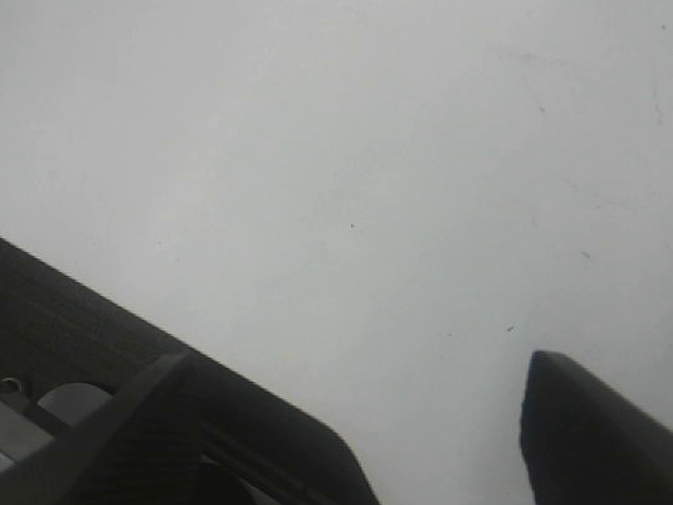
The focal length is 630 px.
Please tell me the depth of the surface at (570, 173) as seen from the camera. Answer in meters.
=> Estimated at 0.330 m.
Quick check: how far is the surface at (344, 137) from the surface at (370, 9) (meters)?
=> Straight line: 0.081 m.
What's the distance to the surface at (296, 226) from the camera position (meters)?
=> Maybe 0.358 m.
How far away does the surface at (370, 9) sit from the point where this was shot (meters)?
=> Its depth is about 0.372 m.
please estimate depth for the surface at (239, 411)
Answer in meters.
=> Its depth is about 0.347 m.
How far does the camera sit from the surface at (344, 137) (meters)?
=> The surface at (344, 137) sits about 0.361 m away.
Depth estimate for the surface at (403, 23), please. Answer in meters.
=> That's 0.366 m.
